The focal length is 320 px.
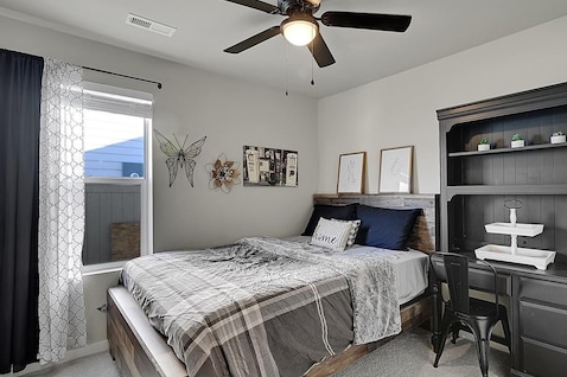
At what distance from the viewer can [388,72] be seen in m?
3.40

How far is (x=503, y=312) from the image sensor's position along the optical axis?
2.28 m

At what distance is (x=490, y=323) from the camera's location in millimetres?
2062

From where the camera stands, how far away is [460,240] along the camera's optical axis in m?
2.84

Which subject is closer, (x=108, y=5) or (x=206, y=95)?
(x=108, y=5)

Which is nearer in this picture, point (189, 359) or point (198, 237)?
point (189, 359)

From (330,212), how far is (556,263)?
2242 mm

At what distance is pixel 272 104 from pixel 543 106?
9.19 ft

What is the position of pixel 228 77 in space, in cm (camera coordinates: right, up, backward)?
(-59, 123, -372)

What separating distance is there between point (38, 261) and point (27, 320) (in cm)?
44

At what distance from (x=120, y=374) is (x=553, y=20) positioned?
4.18 m

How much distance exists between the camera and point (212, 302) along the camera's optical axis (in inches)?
68.2

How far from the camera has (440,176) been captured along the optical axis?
2706mm

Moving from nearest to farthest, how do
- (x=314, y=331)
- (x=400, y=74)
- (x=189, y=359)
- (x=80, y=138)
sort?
(x=189, y=359)
(x=314, y=331)
(x=80, y=138)
(x=400, y=74)

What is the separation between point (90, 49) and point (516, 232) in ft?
12.1

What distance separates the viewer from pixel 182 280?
2.17 metres

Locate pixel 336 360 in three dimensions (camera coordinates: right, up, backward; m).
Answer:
(0.36, -1.16, -2.13)

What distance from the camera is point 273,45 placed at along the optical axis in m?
2.88

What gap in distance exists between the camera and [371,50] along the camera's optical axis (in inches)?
113

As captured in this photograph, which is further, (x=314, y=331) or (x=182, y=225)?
(x=182, y=225)

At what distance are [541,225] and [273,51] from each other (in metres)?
2.62

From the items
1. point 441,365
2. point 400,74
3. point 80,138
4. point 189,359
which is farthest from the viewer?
point 400,74

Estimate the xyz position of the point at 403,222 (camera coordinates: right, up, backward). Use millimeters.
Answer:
(1181, -329, -3031)
